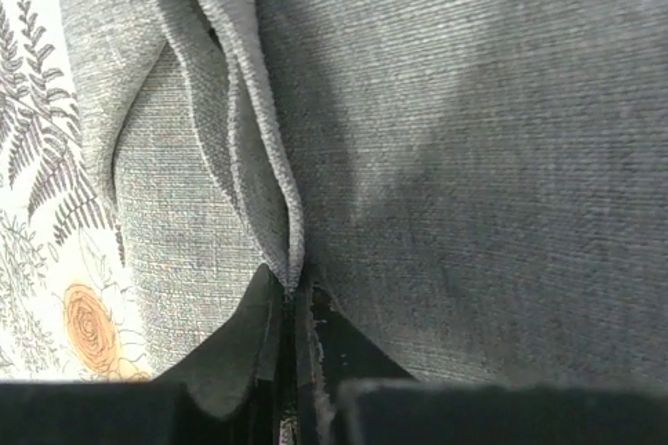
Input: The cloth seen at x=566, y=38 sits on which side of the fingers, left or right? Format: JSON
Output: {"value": "right"}
